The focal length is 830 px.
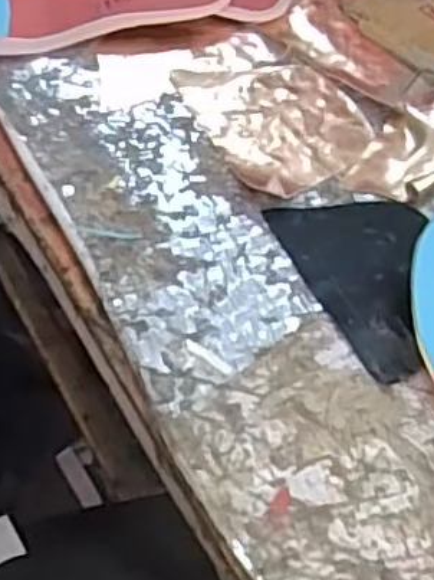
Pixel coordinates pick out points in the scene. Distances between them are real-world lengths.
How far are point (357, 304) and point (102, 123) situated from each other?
187 mm

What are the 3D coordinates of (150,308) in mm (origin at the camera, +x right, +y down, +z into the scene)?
(-32, 8, 424)

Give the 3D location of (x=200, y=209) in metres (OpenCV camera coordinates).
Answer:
(-0.009, -0.044, 0.454)

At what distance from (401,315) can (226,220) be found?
107 millimetres

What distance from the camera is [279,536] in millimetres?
365

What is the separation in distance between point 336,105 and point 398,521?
238 millimetres

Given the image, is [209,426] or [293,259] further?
[293,259]

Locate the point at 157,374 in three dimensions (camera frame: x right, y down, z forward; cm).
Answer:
(-2.7, 3.8, 40.6)

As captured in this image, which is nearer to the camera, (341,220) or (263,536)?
(263,536)

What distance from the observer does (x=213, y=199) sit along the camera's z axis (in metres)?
0.46

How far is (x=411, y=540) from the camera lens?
0.36 meters

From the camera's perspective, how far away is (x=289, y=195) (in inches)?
17.78

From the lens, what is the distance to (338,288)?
0.42 m

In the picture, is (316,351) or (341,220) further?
(341,220)

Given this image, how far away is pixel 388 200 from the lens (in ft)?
1.48

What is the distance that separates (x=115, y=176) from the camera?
468mm

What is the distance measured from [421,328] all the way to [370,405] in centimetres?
4.2

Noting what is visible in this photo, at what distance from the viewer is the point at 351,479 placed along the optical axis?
0.38 m

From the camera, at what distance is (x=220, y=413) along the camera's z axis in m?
0.39

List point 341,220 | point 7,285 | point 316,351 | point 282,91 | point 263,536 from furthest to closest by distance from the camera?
1. point 7,285
2. point 282,91
3. point 341,220
4. point 316,351
5. point 263,536

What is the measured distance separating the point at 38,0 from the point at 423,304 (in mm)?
316

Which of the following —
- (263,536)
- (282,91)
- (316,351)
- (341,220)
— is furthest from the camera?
(282,91)

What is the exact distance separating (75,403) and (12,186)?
59.3 centimetres
